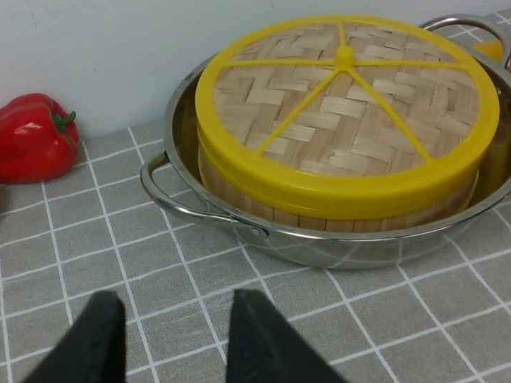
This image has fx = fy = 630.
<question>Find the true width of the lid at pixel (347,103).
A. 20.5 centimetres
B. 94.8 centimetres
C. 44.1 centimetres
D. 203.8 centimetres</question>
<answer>A</answer>
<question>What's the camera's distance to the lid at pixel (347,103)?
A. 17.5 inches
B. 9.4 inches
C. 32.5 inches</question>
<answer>A</answer>
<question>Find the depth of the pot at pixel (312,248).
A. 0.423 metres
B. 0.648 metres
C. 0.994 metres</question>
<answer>A</answer>
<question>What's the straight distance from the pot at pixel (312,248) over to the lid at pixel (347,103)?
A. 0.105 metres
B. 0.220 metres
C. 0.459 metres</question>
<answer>A</answer>
